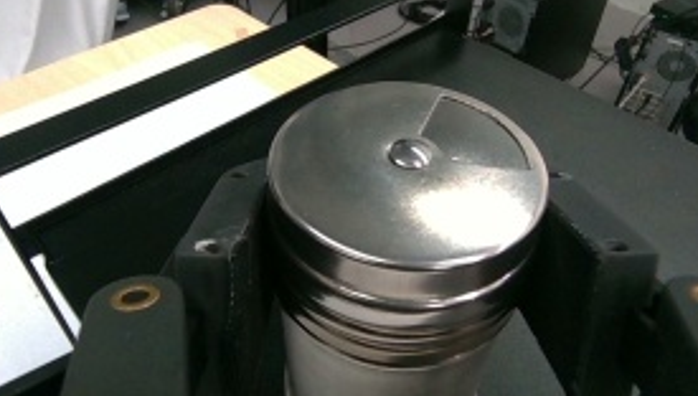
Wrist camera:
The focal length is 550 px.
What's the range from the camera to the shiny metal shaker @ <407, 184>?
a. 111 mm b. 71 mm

b

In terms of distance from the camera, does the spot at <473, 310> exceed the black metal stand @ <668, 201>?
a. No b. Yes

a

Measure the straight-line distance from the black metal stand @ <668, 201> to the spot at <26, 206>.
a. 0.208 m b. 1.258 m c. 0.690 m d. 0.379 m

d

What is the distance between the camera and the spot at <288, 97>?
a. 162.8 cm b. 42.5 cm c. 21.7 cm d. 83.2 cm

c

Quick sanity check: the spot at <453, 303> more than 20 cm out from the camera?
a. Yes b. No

b

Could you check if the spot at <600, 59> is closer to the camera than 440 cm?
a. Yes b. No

a

